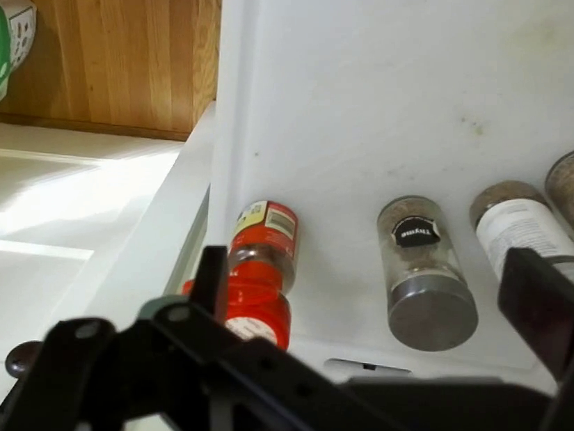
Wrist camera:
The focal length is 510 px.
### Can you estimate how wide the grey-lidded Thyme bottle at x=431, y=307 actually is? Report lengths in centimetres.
3.8 centimetres

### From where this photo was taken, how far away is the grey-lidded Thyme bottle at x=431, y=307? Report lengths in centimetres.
25.4 centimetres

